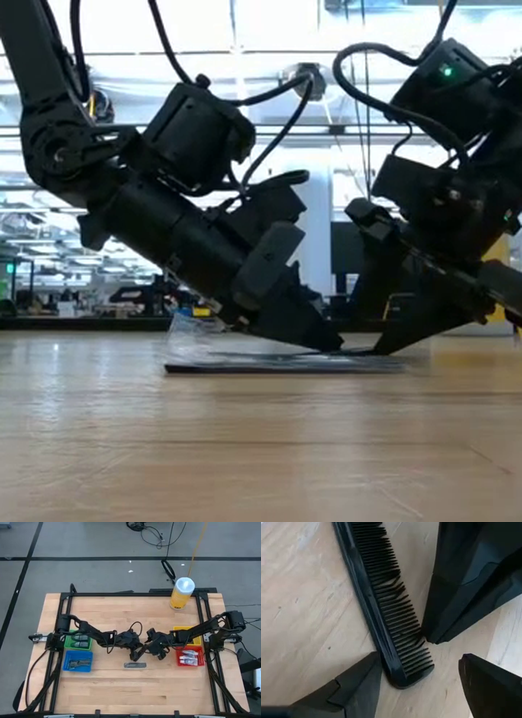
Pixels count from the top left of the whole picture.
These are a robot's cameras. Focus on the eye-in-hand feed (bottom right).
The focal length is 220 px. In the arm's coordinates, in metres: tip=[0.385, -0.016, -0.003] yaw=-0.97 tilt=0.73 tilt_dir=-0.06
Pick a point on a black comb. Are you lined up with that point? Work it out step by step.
Black comb: at (376, 574)
Going straight down, the gripper lands at: (413, 661)
Gap right in the picture ≈ -0.022 m
Gap up in the picture ≈ 0.043 m
Picture right, in the arm's axes = (cos(yaw), sin(yaw)) = (cos(-0.97), sin(-0.97)) = (0.565, -0.825)
Picture up, in the arm's axes = (-sin(yaw), cos(yaw)) = (0.825, 0.565)
Move = gap right × picture right + gap up × picture up = -0.022 × (0.565, -0.825) + 0.043 × (0.825, 0.565) = (0.023, 0.042) m
Goal = tip + move = (0.385, -0.016) + (0.023, 0.042) = (0.408, 0.026) m
Length of the move = √(0.023² + 0.042²) = 0.048 m
Lined up (within 0.02 m)? 0.048 ≥ 0.02, so no
